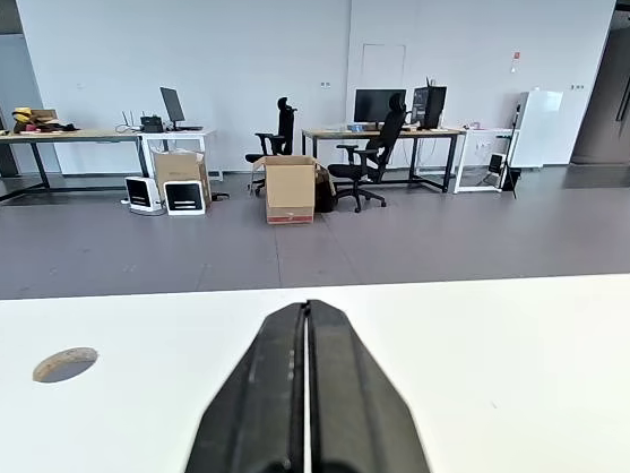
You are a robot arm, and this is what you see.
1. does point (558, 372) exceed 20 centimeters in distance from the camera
yep
